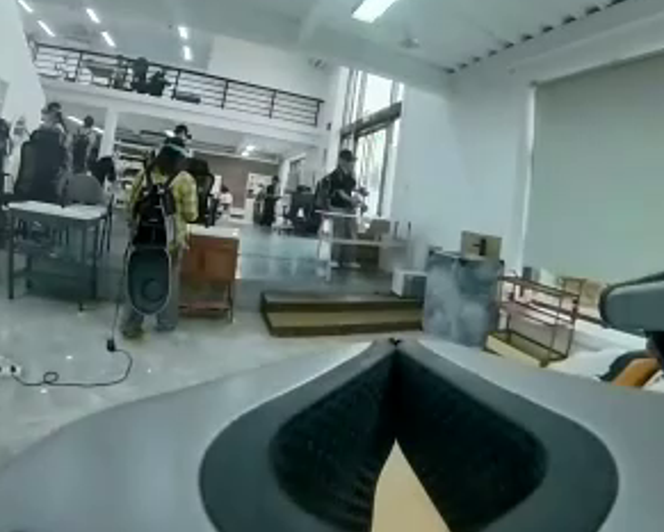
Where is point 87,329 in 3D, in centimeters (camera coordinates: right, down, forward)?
(-181.2, 54.8, 243.7)

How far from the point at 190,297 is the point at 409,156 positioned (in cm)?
327.7

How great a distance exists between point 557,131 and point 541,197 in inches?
25.24

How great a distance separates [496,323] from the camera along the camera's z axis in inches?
117.34

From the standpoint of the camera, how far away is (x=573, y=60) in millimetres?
2153

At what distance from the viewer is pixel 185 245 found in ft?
8.67

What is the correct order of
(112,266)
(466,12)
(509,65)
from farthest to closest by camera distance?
1. (112,266)
2. (509,65)
3. (466,12)

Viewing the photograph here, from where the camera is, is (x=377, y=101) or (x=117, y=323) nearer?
(x=117, y=323)

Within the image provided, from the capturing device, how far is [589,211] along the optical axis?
2333 mm

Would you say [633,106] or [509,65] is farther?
[509,65]

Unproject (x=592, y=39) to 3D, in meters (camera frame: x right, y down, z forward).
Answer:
(2.032, -1.685, 1.830)

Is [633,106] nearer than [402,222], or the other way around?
[633,106]

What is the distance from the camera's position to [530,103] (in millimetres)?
2726

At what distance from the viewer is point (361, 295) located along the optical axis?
3684 millimetres

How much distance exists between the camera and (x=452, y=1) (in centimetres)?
210.4

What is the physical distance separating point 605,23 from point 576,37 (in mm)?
287

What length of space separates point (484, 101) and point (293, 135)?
8.744 feet

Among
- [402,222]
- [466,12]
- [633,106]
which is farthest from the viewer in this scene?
[402,222]

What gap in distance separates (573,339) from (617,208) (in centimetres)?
108.0

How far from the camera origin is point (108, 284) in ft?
10.18

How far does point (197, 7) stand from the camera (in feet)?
8.64

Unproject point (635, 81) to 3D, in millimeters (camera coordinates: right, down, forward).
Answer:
(2327, -1304, 1763)

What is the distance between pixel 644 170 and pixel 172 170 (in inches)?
140.27
